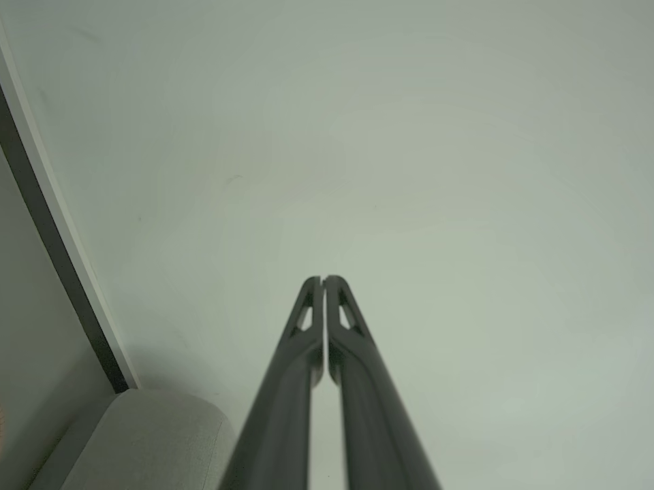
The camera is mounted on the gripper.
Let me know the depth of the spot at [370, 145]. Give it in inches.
21.2in.
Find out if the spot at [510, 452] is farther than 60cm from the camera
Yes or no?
Yes.
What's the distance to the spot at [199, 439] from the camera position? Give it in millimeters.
604mm.
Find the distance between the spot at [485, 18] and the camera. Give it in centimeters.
46.0cm.
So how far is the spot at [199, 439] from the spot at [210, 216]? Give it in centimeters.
42.5cm.
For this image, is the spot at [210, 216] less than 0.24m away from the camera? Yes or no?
No.
